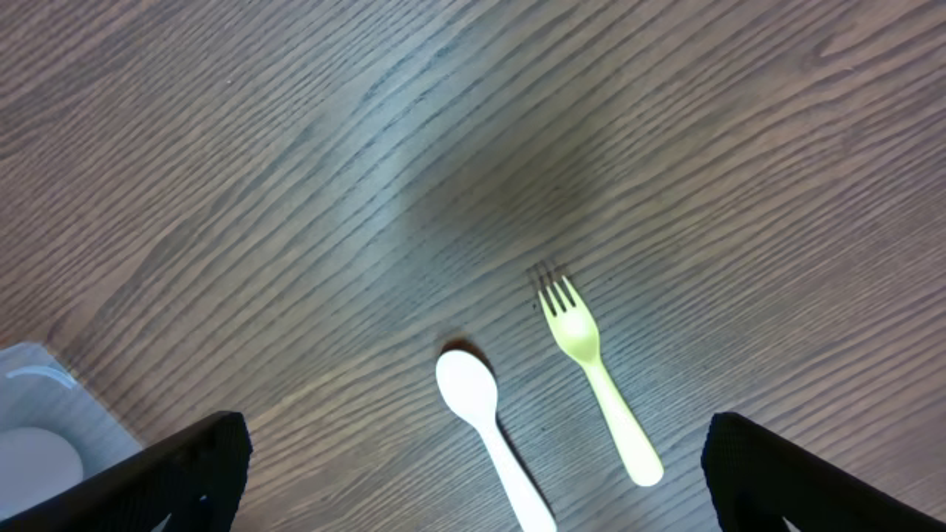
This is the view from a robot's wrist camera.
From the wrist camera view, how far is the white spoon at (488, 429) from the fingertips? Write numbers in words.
Two hundred twenty millimetres.
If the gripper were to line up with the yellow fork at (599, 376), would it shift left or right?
Right.
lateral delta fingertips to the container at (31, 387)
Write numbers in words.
Left: two hundred seventy-six millimetres.
